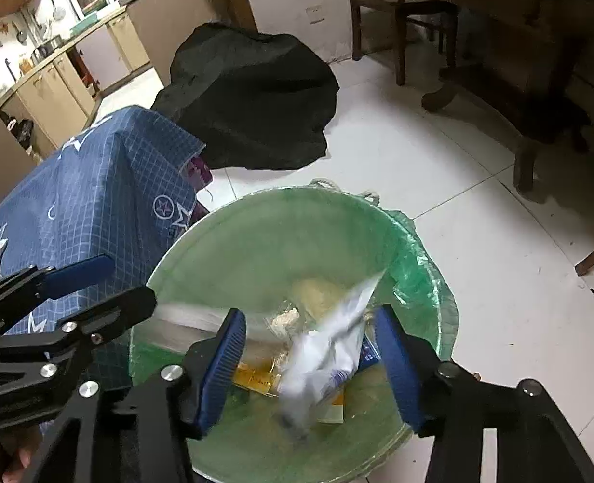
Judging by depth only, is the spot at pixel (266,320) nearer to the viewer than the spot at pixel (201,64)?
yes
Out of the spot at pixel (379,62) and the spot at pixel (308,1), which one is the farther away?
spot at pixel (379,62)
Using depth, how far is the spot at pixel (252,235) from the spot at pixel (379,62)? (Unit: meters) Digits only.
1.531
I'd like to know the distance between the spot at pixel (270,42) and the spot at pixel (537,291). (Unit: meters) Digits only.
1.376
